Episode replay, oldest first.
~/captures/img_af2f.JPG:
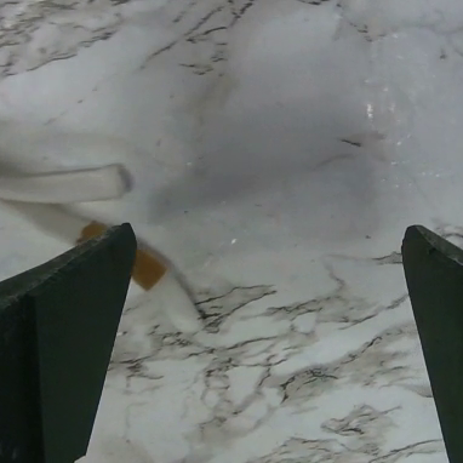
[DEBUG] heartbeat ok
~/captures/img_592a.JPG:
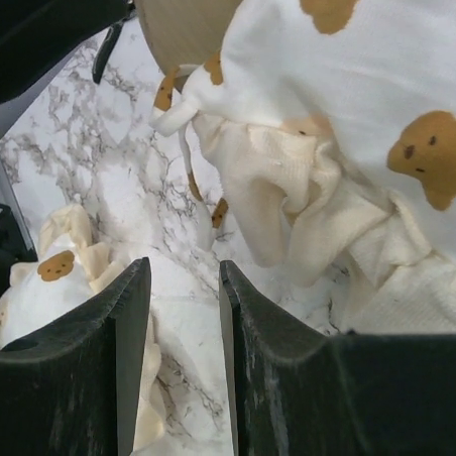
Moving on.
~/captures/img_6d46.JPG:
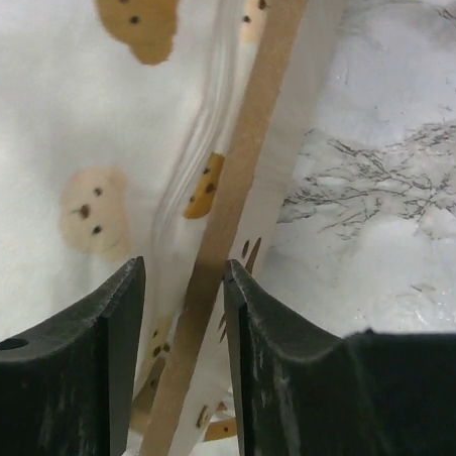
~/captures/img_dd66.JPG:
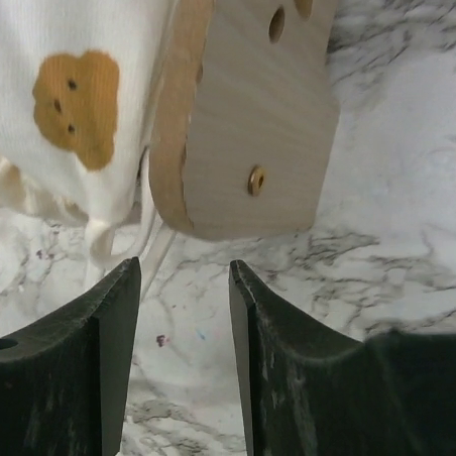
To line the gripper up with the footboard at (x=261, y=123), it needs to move 2.9 centimeters to the right.
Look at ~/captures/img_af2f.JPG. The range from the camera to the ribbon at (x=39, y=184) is 15.9 centimeters.
